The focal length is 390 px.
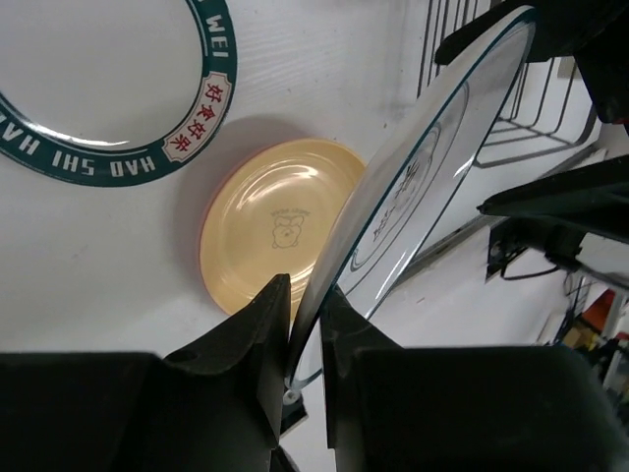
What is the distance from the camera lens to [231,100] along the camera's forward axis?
11.79 inches

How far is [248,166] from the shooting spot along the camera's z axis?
1.046ft

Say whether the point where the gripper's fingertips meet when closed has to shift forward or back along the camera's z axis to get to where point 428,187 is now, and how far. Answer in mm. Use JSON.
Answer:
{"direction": "forward", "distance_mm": 73}

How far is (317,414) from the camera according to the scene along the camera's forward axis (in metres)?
0.575

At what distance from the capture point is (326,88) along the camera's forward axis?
37.3cm

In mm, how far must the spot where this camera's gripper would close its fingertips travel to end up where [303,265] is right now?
275

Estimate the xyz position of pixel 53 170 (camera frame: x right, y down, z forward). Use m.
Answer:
(-0.174, -0.047, 0.252)

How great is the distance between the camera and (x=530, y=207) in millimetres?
145

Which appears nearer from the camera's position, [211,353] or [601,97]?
[211,353]

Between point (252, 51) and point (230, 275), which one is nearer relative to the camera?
point (252, 51)

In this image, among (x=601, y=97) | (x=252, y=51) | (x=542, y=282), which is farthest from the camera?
(x=542, y=282)

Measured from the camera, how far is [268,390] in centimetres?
9.2

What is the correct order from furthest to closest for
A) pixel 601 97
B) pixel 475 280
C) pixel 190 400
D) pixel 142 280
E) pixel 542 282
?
pixel 542 282 > pixel 475 280 > pixel 142 280 > pixel 601 97 > pixel 190 400

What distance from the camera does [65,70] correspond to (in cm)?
24.7

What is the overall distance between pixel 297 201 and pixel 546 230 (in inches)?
19.95

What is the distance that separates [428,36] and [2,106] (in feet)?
1.298

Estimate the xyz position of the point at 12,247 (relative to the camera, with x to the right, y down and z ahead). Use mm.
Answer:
(-220, 4, 274)

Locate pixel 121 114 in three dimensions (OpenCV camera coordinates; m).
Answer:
(-0.141, -0.091, 0.274)

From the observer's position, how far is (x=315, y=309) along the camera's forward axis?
0.113 m

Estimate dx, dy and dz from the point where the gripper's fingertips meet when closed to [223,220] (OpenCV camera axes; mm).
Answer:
(-76, -34, 188)

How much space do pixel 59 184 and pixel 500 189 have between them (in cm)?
60.8

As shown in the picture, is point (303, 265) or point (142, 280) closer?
point (142, 280)

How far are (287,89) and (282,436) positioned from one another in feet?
1.498

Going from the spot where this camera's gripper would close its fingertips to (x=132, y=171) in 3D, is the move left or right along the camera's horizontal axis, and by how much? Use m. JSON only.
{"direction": "left", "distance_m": 0.131}

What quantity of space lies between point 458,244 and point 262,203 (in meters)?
0.377

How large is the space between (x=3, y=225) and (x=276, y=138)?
222mm

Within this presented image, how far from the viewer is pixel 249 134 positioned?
1.130ft
